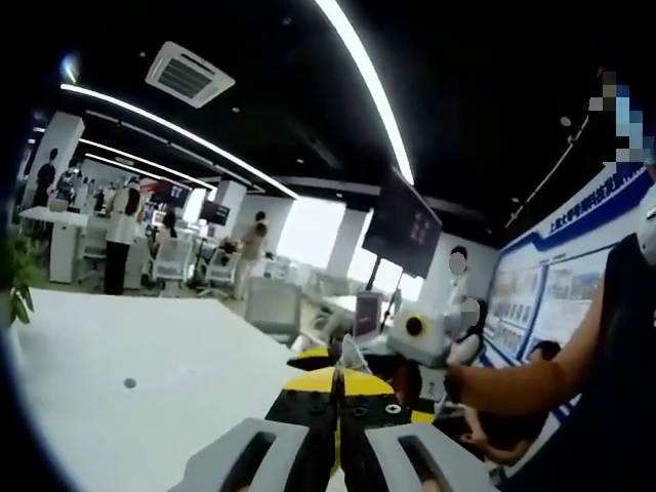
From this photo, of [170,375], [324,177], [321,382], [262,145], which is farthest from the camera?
[324,177]

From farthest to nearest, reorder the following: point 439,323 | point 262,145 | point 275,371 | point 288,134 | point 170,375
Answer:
1. point 262,145
2. point 288,134
3. point 275,371
4. point 170,375
5. point 439,323

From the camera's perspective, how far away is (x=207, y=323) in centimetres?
82.9

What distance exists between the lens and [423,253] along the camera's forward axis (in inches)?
42.85

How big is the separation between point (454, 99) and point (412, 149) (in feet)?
3.48

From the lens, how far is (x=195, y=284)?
310.3cm

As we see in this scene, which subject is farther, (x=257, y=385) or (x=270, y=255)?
(x=270, y=255)

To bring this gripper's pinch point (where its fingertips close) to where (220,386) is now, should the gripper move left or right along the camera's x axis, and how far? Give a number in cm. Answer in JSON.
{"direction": "left", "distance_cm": 33.8}

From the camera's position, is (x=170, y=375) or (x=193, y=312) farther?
(x=193, y=312)

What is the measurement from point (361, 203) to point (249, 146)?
284.6 cm

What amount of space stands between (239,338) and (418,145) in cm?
263.8

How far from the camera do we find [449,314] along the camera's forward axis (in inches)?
8.91

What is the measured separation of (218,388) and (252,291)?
1.01 meters

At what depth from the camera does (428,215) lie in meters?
1.03

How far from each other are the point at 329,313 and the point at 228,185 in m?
4.97

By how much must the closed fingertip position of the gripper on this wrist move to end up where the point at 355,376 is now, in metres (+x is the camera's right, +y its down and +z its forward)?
(0.010, 0.001, -0.030)

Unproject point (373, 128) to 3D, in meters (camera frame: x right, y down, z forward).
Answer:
(0.421, -1.695, 2.223)

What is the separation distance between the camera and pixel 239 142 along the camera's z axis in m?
3.15

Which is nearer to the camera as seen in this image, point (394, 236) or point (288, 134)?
point (394, 236)

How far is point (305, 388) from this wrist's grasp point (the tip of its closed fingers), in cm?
4.5

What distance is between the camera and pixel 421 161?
2.53 metres

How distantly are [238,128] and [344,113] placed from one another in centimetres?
177.9

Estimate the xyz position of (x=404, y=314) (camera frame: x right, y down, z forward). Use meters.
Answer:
(0.077, 0.054, 0.245)

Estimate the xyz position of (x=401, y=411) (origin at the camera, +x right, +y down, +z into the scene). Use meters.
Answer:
(0.023, 0.052, 0.064)

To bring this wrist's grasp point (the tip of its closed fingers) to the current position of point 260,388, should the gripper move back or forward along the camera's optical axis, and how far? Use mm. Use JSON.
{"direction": "forward", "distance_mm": 439}

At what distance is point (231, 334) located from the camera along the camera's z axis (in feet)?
2.72

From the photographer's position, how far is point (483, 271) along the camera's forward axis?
145.48 inches
